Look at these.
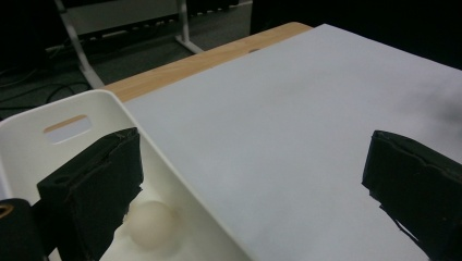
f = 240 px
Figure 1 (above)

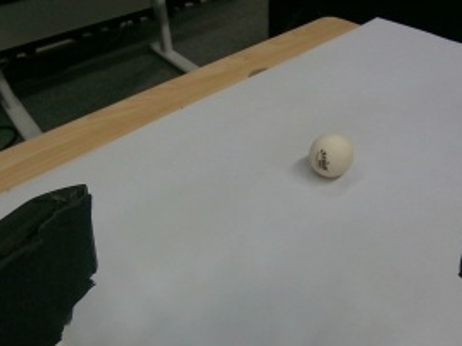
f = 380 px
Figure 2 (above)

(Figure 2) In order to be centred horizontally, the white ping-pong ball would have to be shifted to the left.
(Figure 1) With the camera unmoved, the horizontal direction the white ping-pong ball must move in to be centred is right.
